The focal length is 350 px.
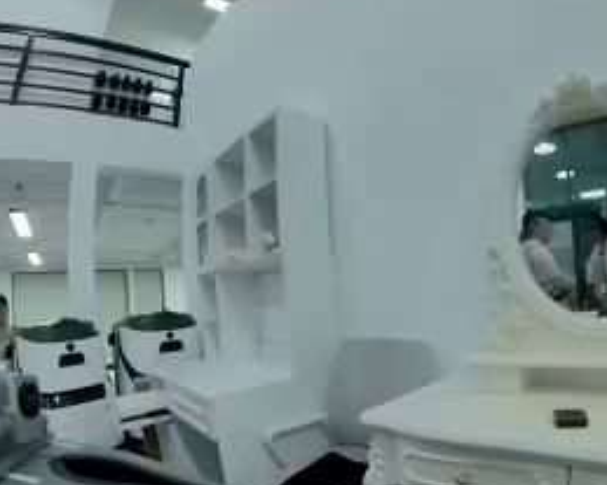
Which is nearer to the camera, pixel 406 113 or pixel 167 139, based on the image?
pixel 406 113

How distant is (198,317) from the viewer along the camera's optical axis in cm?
234.0

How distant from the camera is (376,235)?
1386 millimetres

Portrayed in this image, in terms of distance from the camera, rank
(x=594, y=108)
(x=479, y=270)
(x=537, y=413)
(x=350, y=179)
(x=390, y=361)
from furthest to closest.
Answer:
(x=350, y=179), (x=390, y=361), (x=479, y=270), (x=594, y=108), (x=537, y=413)

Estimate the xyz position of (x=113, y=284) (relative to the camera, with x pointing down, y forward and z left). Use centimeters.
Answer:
(45.0, 442.4, 238.7)

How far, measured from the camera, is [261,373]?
1.47m

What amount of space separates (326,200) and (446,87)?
0.70 metres

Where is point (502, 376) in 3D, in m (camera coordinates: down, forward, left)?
(0.337, 0.759, -0.501)

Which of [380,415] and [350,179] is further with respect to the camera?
[350,179]

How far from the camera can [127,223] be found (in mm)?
4385

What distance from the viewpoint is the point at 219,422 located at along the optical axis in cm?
116.1

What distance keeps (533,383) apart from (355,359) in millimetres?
734

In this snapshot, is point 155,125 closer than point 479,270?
No

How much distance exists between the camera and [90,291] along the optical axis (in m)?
2.81

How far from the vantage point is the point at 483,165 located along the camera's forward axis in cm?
101.9

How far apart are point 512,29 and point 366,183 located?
2.554 feet

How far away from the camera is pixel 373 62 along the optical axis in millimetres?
1481

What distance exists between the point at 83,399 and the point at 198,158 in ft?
6.50

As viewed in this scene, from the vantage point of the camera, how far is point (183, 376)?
5.233ft

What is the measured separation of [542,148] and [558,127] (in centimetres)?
7.7

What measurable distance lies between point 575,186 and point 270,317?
5.017 feet

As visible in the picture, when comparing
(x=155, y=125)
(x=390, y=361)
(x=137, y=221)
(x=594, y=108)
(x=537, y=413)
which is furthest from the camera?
(x=137, y=221)

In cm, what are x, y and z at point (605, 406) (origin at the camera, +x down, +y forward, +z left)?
(34.0, 52.0, -63.9)
